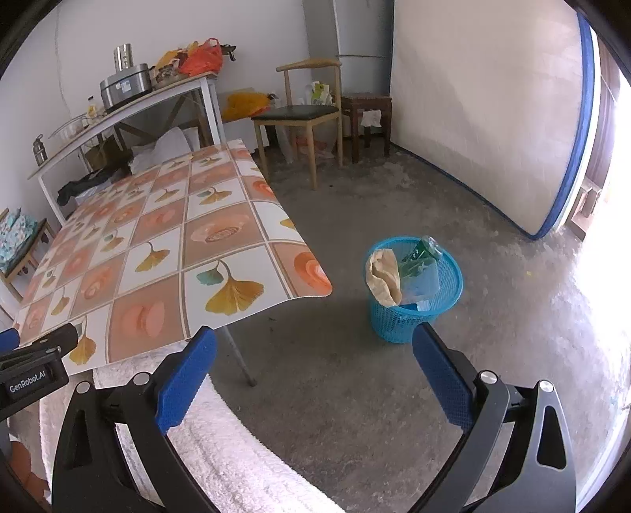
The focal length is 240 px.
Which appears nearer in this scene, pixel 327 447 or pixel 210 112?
pixel 327 447

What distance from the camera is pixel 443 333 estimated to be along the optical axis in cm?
64.1

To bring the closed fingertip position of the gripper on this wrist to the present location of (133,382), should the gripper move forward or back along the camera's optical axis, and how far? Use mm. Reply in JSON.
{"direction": "back", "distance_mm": 70}

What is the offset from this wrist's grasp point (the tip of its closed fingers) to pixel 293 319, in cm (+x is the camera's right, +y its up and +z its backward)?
(-5.9, -14.6, -61.3)

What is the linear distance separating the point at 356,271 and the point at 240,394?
56.1 cm

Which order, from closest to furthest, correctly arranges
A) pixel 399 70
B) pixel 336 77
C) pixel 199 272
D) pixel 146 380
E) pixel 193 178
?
pixel 146 380 → pixel 199 272 → pixel 193 178 → pixel 336 77 → pixel 399 70

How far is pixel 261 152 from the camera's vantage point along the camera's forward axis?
137.9 centimetres

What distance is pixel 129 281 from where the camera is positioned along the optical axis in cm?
22.7

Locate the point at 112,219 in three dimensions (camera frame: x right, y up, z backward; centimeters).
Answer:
(-40.4, 8.2, -36.3)

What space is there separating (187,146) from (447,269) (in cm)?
167.1

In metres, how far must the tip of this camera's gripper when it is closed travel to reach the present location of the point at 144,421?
0.098

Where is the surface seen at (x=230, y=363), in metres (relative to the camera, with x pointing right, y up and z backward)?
(-0.241, -0.304, -0.646)

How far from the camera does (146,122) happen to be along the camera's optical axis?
1625 mm

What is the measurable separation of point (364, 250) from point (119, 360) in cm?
87.4

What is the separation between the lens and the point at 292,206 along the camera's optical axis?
47.54 inches

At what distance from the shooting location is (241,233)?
0.867 ft

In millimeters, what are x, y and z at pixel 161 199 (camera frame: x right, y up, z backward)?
(-282, 113, -380)

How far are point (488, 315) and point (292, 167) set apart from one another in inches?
56.31

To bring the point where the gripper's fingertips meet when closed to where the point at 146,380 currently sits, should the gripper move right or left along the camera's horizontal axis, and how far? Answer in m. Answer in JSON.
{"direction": "left", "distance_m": 0.059}

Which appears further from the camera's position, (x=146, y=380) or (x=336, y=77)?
(x=336, y=77)

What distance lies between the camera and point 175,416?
0.061 metres

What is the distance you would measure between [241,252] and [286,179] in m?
1.296

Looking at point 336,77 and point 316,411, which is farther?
point 336,77

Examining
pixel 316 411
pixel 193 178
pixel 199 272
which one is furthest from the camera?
pixel 316 411

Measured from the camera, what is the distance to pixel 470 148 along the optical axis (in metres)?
1.090

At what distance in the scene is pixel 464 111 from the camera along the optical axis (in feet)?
3.341

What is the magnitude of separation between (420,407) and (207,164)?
784mm
